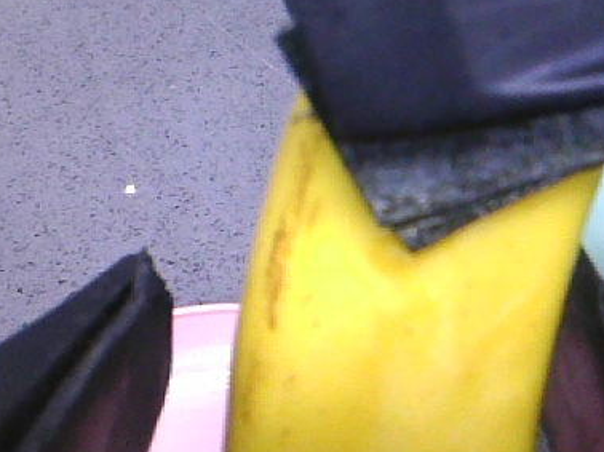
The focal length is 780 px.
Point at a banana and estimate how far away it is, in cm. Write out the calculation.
Position in the image: (392, 364)
Opposite edges: (242, 314), (545, 373)
Size in pixels = √((545 − 242)² + (373 − 314)²) = 309 px
Actual size ≈ 3.5 cm
Depth = focal length × actual size ÷ size in pixels = 780 × 3.5 ÷ 309 = 8.8 cm
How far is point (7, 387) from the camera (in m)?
0.078
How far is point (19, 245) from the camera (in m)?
0.348
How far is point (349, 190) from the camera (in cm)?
8.5
